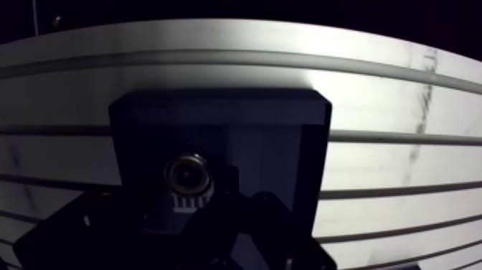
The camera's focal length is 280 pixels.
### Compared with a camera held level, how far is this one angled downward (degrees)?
68

